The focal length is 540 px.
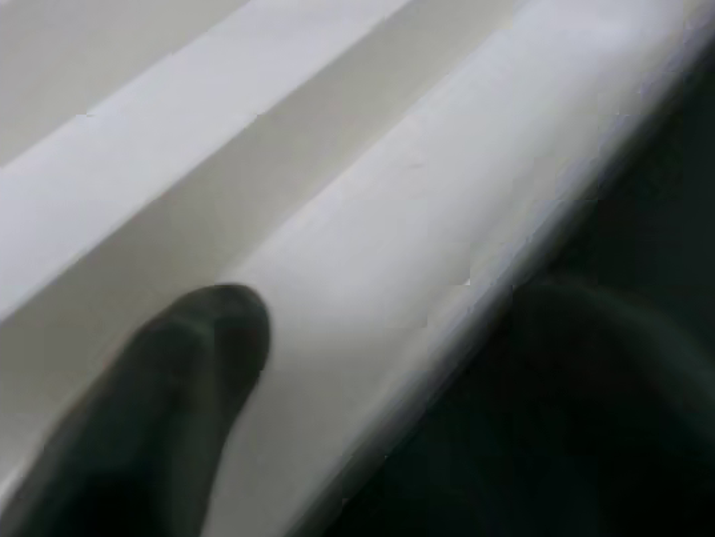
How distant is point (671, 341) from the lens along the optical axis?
0.072m

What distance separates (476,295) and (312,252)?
36 millimetres

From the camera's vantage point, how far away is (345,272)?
0.116 m

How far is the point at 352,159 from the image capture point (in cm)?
13.1

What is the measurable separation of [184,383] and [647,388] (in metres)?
0.057

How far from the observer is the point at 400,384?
0.325ft

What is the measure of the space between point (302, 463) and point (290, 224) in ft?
0.175

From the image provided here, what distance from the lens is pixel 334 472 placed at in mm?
88

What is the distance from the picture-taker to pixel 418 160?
126mm

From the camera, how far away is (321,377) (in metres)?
0.099

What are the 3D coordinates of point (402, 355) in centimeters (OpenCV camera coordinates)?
(0.8, 1.6, 10.3)

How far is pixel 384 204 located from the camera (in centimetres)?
12.4

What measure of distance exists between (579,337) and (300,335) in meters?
0.051

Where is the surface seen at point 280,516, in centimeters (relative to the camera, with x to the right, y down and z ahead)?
(-1.2, 3.8, 8.3)

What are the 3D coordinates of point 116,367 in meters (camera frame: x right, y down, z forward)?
(-0.030, 0.012, 0.067)

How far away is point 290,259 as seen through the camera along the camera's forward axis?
0.118 m
